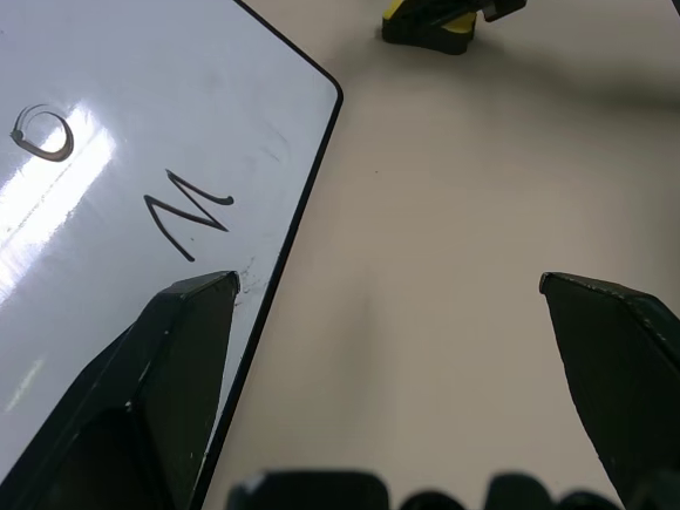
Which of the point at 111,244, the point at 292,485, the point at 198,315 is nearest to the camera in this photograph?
the point at 292,485

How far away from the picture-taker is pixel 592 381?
0.08m

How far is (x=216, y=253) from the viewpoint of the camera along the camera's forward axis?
0.20 metres

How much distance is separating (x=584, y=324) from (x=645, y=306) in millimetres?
14

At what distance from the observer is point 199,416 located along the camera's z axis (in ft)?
0.25

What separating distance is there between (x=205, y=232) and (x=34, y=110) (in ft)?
0.24

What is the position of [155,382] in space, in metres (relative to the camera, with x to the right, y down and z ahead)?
(-0.025, 0.017, 0.063)

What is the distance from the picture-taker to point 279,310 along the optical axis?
217 millimetres

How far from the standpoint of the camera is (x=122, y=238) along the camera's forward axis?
16.5cm

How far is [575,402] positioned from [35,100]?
181 mm

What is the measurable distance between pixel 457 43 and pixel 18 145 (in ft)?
0.91

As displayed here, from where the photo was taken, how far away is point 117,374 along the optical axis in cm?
6.3

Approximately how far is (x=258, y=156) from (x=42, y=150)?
0.314ft

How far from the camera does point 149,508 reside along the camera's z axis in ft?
0.22

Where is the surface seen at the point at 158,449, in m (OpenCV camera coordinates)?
(-0.025, 0.027, 0.064)

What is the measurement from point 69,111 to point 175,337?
133 millimetres

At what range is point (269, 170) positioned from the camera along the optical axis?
232mm

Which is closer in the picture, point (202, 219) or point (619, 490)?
point (619, 490)

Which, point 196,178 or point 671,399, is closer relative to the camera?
point 671,399

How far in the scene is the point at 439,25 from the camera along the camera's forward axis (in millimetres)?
309

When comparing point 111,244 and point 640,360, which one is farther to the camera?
point 111,244

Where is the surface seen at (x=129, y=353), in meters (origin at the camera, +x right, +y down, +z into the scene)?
(-0.029, 0.014, 0.065)

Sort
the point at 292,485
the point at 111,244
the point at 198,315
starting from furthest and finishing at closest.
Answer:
the point at 111,244, the point at 198,315, the point at 292,485
